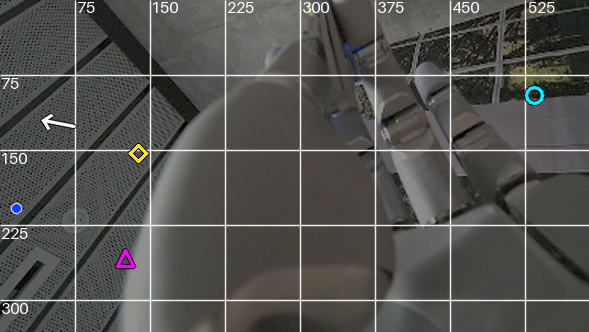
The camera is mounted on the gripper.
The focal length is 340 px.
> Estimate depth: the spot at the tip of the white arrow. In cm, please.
Approx. 119.0 cm.
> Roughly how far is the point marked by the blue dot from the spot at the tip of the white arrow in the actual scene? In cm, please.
Approx. 25.0 cm.
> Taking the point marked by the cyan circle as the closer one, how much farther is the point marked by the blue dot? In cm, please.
Approx. 59.5 cm.
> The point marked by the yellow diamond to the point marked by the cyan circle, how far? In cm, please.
Approx. 131.6 cm.
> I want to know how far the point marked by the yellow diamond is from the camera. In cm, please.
Approx. 138.7 cm.
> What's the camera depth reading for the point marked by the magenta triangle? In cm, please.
Approx. 131.7 cm.
